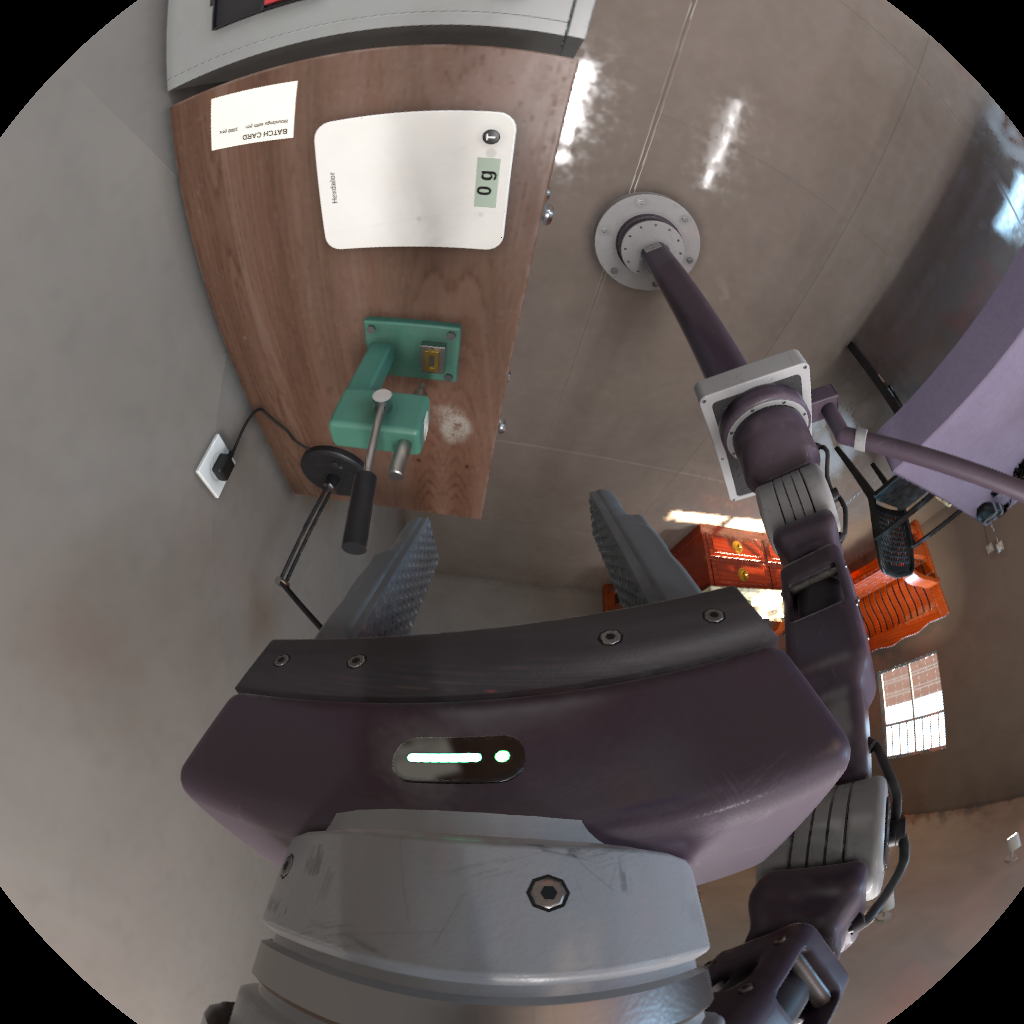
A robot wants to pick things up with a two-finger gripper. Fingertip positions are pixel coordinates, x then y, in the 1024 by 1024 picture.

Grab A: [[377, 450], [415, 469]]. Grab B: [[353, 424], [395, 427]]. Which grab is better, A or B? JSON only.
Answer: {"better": "A", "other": "too_narrow"}

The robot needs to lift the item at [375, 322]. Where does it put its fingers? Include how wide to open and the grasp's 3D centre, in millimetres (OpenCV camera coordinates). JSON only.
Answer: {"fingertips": [[378, 452], [426, 457]], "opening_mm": 56, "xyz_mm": [-122, -63, 411]}

